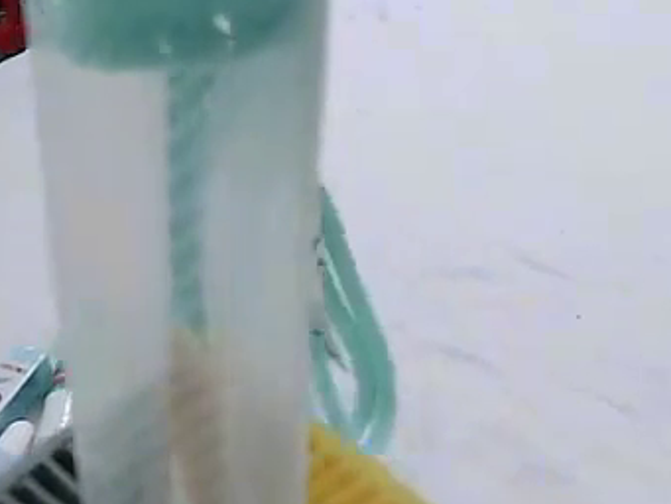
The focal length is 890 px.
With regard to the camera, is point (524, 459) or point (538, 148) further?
point (538, 148)

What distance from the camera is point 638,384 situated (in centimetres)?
32.1

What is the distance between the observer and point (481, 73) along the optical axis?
485mm

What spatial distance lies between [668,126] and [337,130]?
0.15 m

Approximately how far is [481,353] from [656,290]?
7.5 centimetres

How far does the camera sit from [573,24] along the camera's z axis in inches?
20.50

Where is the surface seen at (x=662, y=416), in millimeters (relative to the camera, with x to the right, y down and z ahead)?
(107, 54, 311)

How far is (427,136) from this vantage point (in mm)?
444

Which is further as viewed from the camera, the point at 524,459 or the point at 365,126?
the point at 365,126

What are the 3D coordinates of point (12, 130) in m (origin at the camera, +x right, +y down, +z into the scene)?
(-0.181, -0.068, 0.481)

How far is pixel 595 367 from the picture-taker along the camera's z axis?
0.33 meters

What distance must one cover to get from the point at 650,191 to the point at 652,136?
43mm

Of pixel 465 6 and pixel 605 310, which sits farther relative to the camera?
pixel 465 6

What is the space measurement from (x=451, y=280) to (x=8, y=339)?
0.18m

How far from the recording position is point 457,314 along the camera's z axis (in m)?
0.35

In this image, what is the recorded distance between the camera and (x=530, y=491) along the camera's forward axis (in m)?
0.29

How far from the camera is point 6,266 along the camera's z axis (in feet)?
1.30
